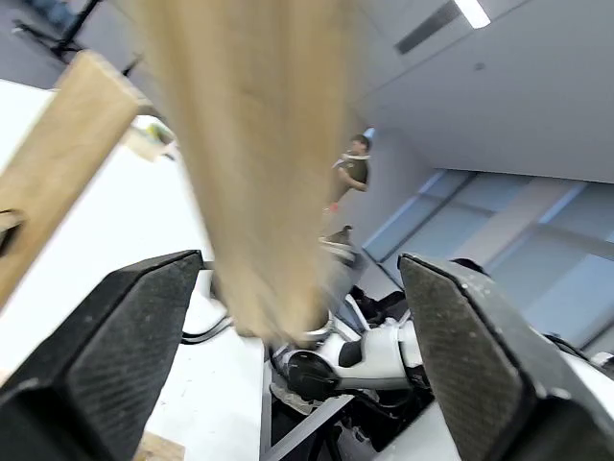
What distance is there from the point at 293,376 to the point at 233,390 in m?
0.120

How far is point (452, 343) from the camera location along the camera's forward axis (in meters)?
0.069

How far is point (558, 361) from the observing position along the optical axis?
5.3 centimetres

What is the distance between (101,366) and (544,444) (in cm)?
8.0

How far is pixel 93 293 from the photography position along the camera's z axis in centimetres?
6.4

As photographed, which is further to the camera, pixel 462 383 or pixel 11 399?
pixel 462 383

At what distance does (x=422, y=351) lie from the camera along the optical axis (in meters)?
0.085

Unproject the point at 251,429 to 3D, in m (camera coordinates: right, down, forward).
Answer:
(-0.077, 0.250, 0.397)

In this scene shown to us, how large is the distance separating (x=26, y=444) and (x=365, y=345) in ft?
1.118

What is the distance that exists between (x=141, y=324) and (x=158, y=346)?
1.0cm

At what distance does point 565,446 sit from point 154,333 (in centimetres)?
8.5

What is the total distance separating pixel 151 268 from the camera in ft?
0.245

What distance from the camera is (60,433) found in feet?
0.159

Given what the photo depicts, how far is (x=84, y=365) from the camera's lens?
0.051 meters

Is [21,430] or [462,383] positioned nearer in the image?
[21,430]

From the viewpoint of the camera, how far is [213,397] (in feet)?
1.271

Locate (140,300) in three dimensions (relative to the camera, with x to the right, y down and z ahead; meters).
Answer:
(-0.038, 0.012, 0.067)

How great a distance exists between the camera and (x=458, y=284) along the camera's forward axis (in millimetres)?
68

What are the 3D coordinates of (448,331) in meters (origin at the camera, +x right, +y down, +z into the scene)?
(0.034, 0.021, 0.071)
